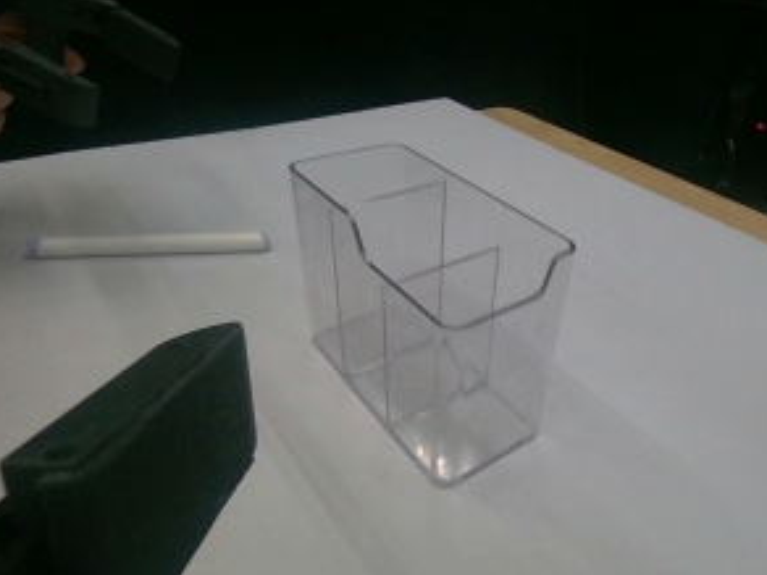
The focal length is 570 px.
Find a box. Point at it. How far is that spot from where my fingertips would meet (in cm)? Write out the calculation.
Where the fingertips would meet: at (501, 340), depth ≈ 11.2 cm
Box: at (392, 213), depth ≈ 26.3 cm
Forward = object depth - fingertip depth = 26.3 - 11.2 = 15.1 cm
Right of the fingertips ≈ -3.8 cm
Down from the fingertips ≈ -4.9 cm
Total distance = √(forward² + right² + down²) = √(15.1² + (-3.8)² + (-4.9)²) = 16.3 cm
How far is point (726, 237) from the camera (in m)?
0.451
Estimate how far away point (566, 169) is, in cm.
55.4
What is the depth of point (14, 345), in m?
0.297
